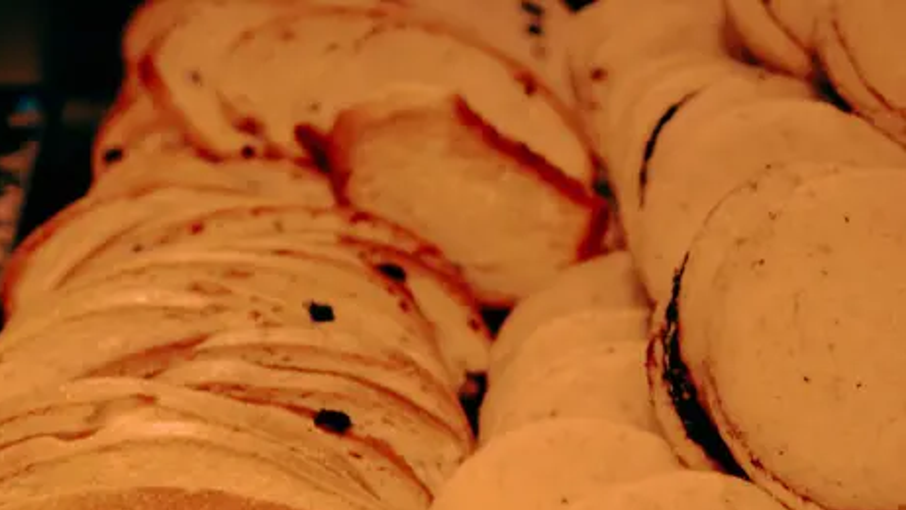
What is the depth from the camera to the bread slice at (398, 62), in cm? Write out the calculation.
Edge pixels: (215, 79), (574, 129)
Actual size across the view ≈ 10.5 cm
Size in the image = √((574 - 215)² + (129 - 79)²) = 362 px
Focal length ≈ 2660 px
Depth = focal length · actual size / size in the image = 2660 · 10.5 / 362 = 77.2 cm
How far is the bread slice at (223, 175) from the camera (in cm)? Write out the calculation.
Edge pixels: (93, 181), (331, 187)
Actual size across the view ≈ 6.8 cm
Size in the image = √((331 - 93)² + (187 - 181)²) = 238 px
Depth = focal length · actual size / size in the image = 2660 · 6.8 / 238 = 76.0 cm
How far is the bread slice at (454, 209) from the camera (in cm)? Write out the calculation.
Edge pixels: (344, 111), (566, 266)
Actual size across the view ≈ 7.5 cm
Size in the image = √((566 - 344)² + (266 - 111)²) = 271 px
Depth = focal length · actual size / size in the image = 2660 · 7.5 / 271 = 73.6 cm
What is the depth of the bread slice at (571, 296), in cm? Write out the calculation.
Edge pixels: (491, 352), (641, 285)
Actual size across the view ≈ 4.4 cm
Size in the image = √((641 - 491)² + (352 - 285)²) = 164 px
Depth = focal length · actual size / size in the image = 2660 · 4.4 / 164 = 71.4 cm
